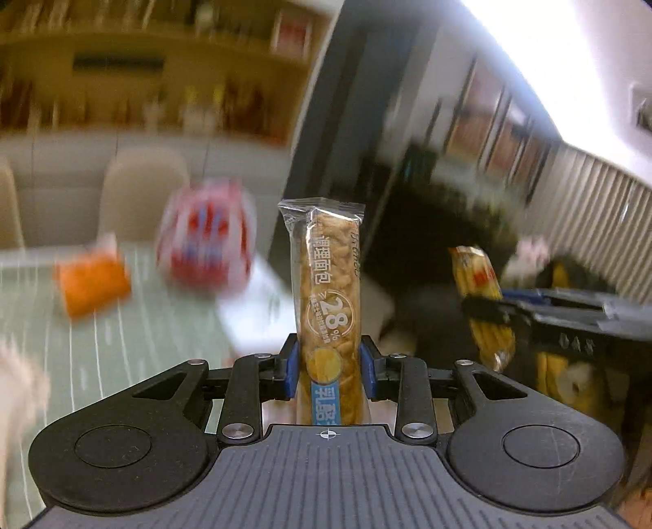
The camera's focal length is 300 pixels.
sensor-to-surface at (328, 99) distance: 9.3 ft.
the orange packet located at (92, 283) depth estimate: 1.4 ft.
